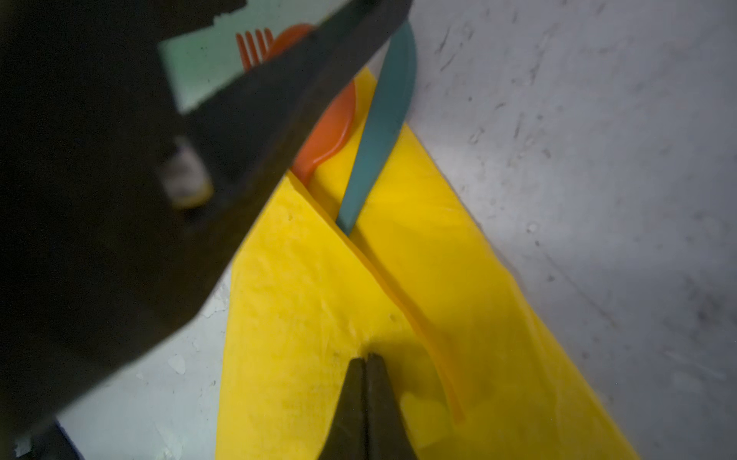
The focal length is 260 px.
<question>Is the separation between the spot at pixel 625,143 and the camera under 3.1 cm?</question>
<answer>No.</answer>
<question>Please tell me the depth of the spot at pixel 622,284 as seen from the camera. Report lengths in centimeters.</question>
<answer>6.8</answer>
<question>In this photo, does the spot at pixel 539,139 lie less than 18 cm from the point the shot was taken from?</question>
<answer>Yes.</answer>
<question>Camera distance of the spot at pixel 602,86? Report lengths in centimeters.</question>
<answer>7.0</answer>
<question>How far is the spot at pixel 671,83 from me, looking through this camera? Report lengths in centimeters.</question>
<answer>6.4</answer>
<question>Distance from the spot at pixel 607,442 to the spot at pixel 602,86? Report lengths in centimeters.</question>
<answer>8.9</answer>
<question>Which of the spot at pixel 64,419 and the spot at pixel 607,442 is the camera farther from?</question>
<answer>spot at pixel 64,419</answer>
